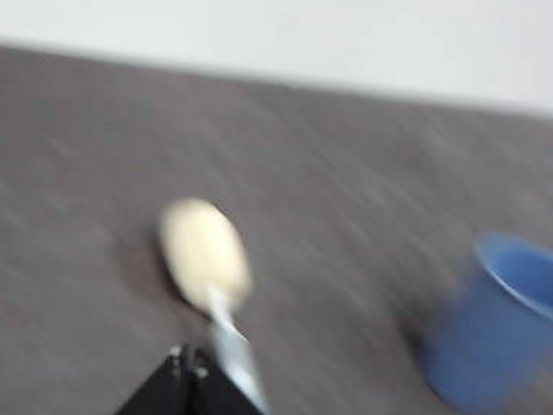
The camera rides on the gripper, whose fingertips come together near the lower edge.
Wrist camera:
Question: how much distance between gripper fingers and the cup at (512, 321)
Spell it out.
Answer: Thirty-eight centimetres

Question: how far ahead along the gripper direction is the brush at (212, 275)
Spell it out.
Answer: Thirty-five centimetres

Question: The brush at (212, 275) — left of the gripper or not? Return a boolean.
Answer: False

